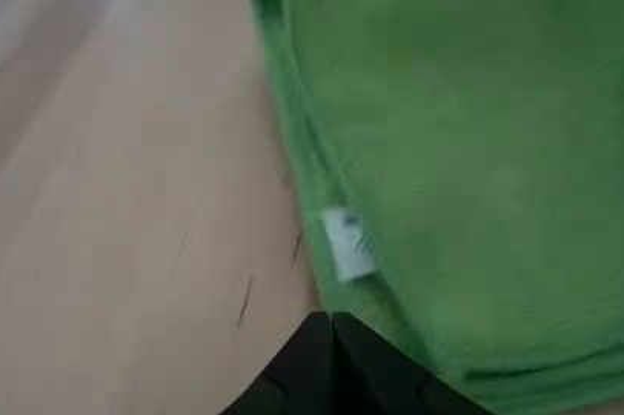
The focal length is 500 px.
**The white tag — how wide is it in reality? Roughly is fine.**
1cm

